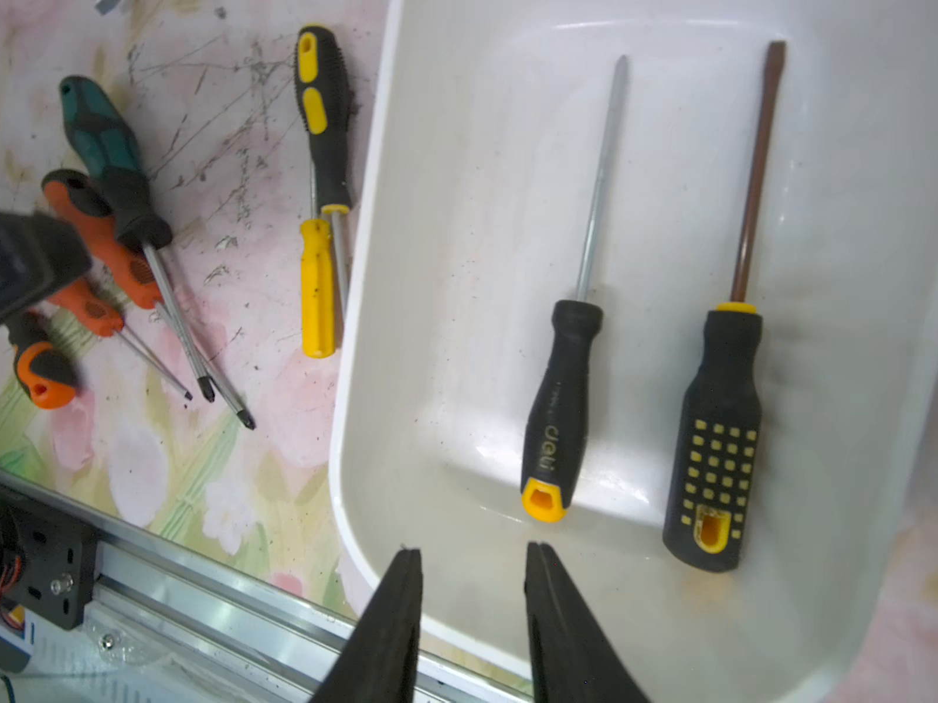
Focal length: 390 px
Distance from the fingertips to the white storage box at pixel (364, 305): 0.089 metres.
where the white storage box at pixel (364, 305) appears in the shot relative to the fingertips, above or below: Above.
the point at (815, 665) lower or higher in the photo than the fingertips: Lower.
